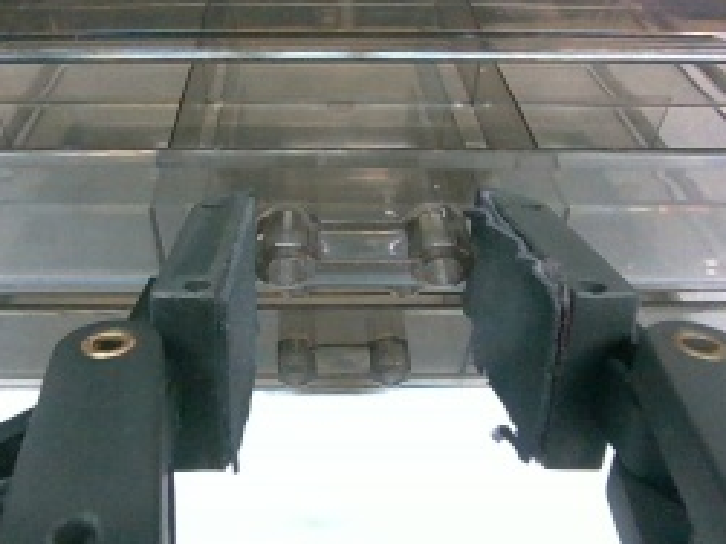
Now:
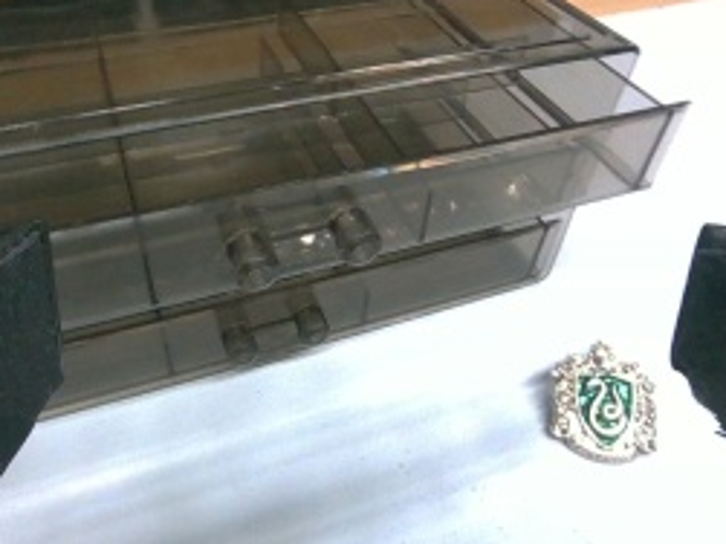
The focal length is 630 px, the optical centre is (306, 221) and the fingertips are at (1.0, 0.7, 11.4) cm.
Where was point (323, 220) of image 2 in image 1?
[400, 216]
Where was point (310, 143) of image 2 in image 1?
[433, 133]
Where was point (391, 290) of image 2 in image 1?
[505, 343]
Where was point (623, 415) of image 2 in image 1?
out of view
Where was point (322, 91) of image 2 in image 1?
[447, 48]
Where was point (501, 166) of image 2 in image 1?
[689, 206]
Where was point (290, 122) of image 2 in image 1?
[414, 106]
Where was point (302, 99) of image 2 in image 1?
[418, 53]
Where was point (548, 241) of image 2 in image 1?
out of view
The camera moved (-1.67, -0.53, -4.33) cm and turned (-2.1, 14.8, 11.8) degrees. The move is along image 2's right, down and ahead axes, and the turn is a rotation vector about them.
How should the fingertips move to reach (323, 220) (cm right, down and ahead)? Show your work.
Match in image 1: (400, 216)
Lens distortion: small
With the camera's turn undone = (400, 216) rotated by (2.1, -14.8, -11.8) degrees = (232, 191)
Shift in x = 232 - 323 = -91 px
Pixels from centre = 232 - 306 = -74 px
Depth = (focal length × move right - pixels from centre × move ahead) / shift = (630 × (-1.67) - (-74) × (-4.33)) / (-91) = (-1052.1 - 320.42) / (-91) = -1372.52 / (-91) = 15.1 cm
Right of the camera = (x - centre x) × depth / focal length = (323 - 306) × 15.1 / 630 = 0.4 cm
Down from the camera = (y - centre y) × depth / focal length = (220 - 221) × 15.1 / 630 = 0.0 cm
Offset = (right, down, depth) - fingertips = (0.4, 0.0, 15.1) - (1.0, 0.7, 11.4) = (-0.6, -0.7, 3.7) cm
Is that point where the fingertips would close? no
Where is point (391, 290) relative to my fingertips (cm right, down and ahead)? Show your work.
Match in image 1: (505, 343)
Lens distortion: small
With the camera's turn undone = (505, 343) rotated by (2.1, -14.8, -11.8) degrees = (354, 289)
Shift in x = 354 - 391 = -37 px
Pixels from centre = 354 - 306 = 48 px
Depth = (focal length × move right - pixels from centre × move ahead) / shift = (630 × (-1.67) - 48 × (-4.33)) / (-37) = (-1052.1 - (-207.84)) / (-37) = -844.26 / (-37) = 22.8 cm
Right of the camera = (x - centre x) × depth / focal length = (391 - 306) × 22.8 / 630 = 3.1 cm
Down from the camera = (y - centre y) × depth / focal length = (290 - 221) × 22.8 / 630 = 2.5 cm
Offset = (right, down, depth) - fingertips = (3.1, 2.5, 22.8) - (1.0, 0.7, 11.4) = (2.1, 1.8, 11.4) cm
Is that point where the fingertips would close? no
